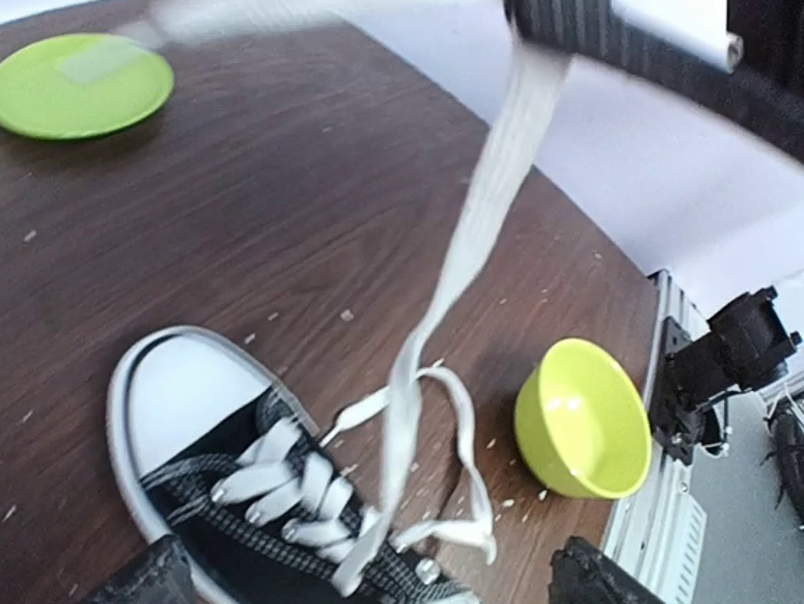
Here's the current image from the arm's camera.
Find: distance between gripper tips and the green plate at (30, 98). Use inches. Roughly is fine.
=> 15
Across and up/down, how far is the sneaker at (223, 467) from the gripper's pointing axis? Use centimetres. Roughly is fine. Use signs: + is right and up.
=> -6, -4
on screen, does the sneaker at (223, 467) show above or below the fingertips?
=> above
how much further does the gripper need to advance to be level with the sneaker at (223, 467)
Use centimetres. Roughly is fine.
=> 8
